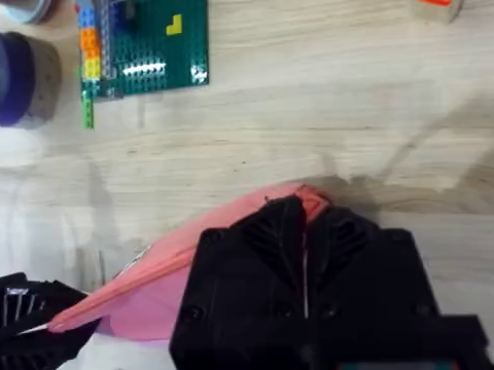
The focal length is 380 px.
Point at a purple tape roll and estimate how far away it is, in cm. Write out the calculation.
Location: (7, 45)
Opposite edges: (1, 124), (4, 34)
Span in the image = √((4 - 1)² + (124 - 34)²) = 90 px
Actual span ≈ 9.1 cm
Depth = focal length × actual span / span in the image = 380 × 9.1 / 90 = 38.4 cm
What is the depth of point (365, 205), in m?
0.282
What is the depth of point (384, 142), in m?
0.276
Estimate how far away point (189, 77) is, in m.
0.341
